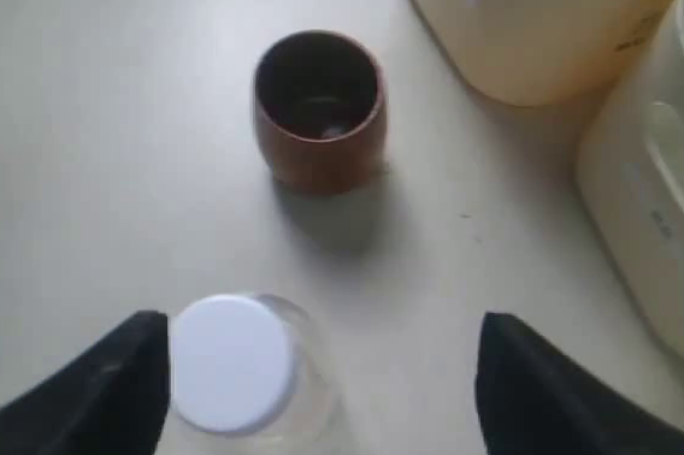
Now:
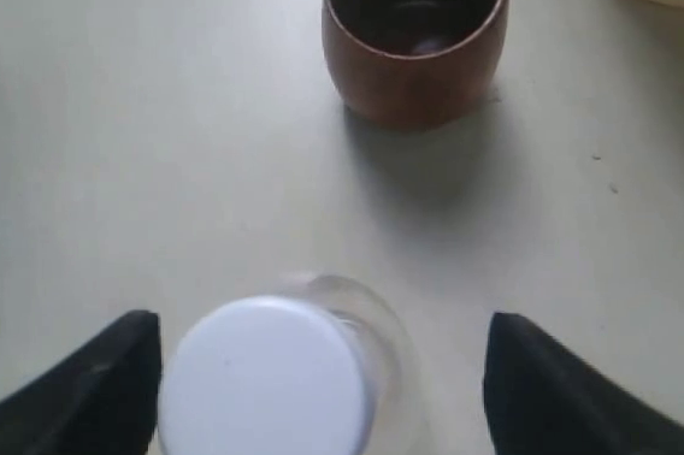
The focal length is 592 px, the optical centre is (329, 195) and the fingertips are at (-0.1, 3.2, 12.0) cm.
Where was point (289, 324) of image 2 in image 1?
[247, 313]
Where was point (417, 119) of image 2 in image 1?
[328, 187]
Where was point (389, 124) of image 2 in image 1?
[307, 191]
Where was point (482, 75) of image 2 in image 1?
[372, 154]
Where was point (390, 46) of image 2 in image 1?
[304, 132]
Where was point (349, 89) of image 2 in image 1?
[276, 164]
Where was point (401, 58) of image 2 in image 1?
[312, 141]
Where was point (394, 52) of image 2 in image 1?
[307, 136]
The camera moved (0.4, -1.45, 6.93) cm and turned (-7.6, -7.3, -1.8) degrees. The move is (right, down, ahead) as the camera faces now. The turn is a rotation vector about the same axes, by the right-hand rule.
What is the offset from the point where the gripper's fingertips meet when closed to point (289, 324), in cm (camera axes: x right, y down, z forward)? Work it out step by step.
Match in image 1: (247, 313)
Lens distortion: small
Corrected for the turn = (247, 313) rotated by (7.6, 7.3, 1.8) degrees = (321, 231)
Shift in y = 231 - 324 = -93 px
Pixels from centre = 231 - 195 = 36 px
Depth = (focal length * move down - pixels from centre * move ahead) / shift = (592 * (-1.45) - 36 * 6.93) / (-93) = (-858.4 - 249.48) / (-93) = -1107.88 / (-93) = 11.9 cm
Right of the camera = (x - centre x) * depth / focal length = (289 - 329) * 11.9 / 592 = -0.8 cm
Down from the camera = (y - centre y) * depth / focal length = (324 - 195) * 11.9 / 592 = 2.6 cm
Offset = (right, down, depth) - fingertips = (-0.8, 2.6, 11.9) - (-0.1, 3.2, 12.0) = (-0.7, -0.6, -0.1) cm
Would the fingertips close on that exact spot? yes
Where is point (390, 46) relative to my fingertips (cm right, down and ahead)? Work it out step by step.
Match in image 1: (304, 132)
Lens distortion: small
Corrected for the turn = (304, 132) rotated by (7.6, 7.3, 1.8) degrees = (383, 51)
Shift in x = 383 - 390 = -7 px, too small to triangulate
Depth ~ 27.9 cm
Right of the camera = (x - centre x) * depth / focal length = (390 - 329) * 27.9 / 592 = 2.9 cm
Down from the camera = (y - centre y) * depth / focal length = (46 - 195) * 27.9 / 592 = -7.0 cm
Offset = (right, down, depth) - fingertips = (2.9, -7.0, 27.9) - (-0.1, 3.2, 12.0) = (3.0, -10.2, 15.9) cm
Would the fingertips close on that exact spot? no
